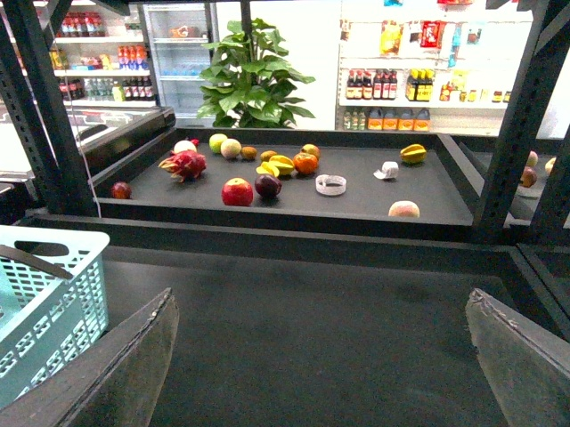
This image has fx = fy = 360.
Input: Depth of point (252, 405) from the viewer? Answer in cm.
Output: I'd say 53.3 cm.
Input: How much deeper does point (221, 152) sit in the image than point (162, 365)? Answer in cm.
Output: Approximately 141.9 cm.
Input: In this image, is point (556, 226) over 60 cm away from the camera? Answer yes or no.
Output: yes
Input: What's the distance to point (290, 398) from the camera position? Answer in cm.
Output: Looks like 54.1 cm.
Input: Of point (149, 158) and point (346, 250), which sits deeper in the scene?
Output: Point (149, 158) is further.
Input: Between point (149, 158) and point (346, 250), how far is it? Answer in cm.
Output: About 97.4 cm apart.
